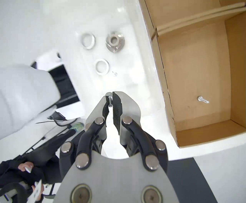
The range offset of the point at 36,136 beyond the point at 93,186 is 1498 millimetres.
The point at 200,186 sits 616 millimetres from the camera.
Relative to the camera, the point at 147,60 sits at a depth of 266 millimetres.
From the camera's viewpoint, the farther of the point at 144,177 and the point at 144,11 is the point at 144,11.
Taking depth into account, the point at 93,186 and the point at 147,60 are 289 millimetres apart.
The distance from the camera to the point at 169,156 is 357 millimetres.
